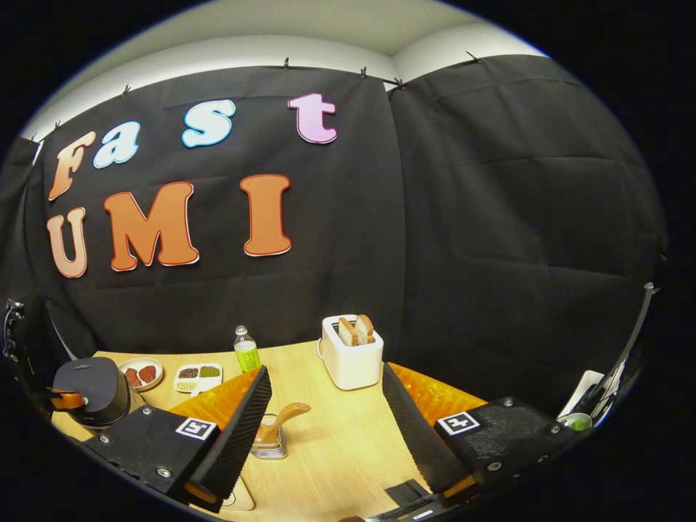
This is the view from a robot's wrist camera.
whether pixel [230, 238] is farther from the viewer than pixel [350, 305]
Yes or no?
No.
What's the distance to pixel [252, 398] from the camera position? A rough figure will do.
95 mm or so.
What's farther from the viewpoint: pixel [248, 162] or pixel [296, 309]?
Probably pixel [296, 309].
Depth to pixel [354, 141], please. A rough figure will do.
Roughly 814 mm from the viewpoint.
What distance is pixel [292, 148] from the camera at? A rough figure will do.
Depth: 725 mm.
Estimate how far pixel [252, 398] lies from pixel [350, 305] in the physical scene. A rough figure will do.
They're about 822 mm apart.
